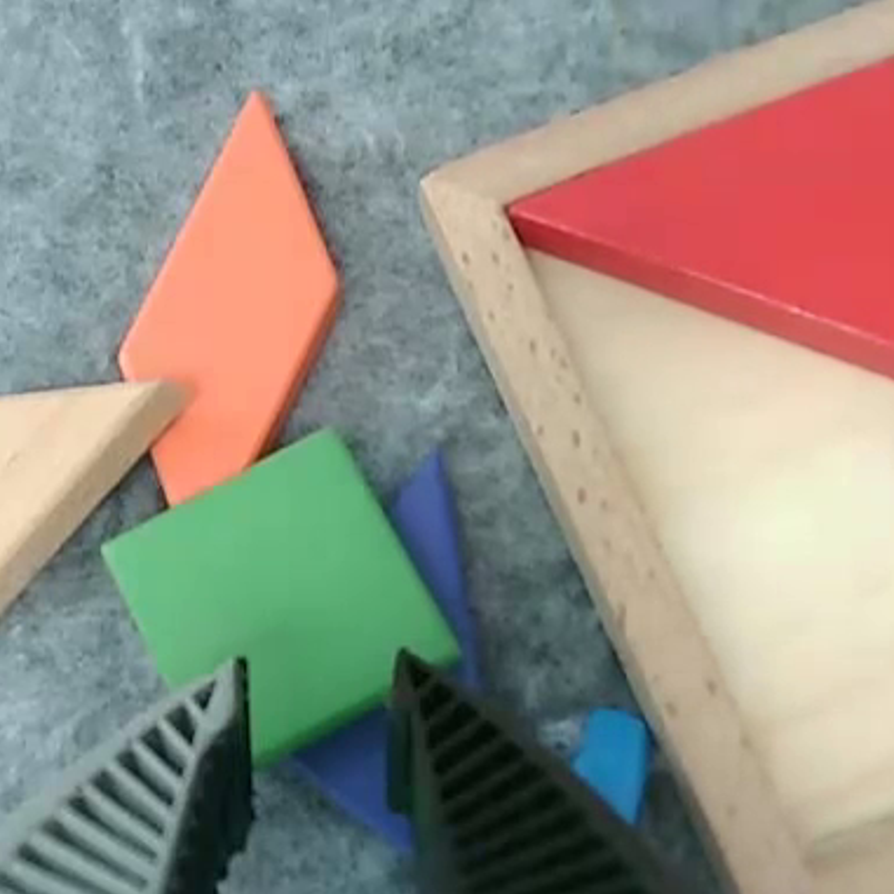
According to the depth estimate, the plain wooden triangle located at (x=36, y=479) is 15.3 centimetres from the camera.
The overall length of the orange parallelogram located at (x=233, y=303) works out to 4.9 centimetres.
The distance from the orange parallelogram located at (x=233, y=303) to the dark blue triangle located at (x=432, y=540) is 4.7 centimetres.
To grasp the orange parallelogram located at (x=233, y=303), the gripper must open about 2.7 centimetres.
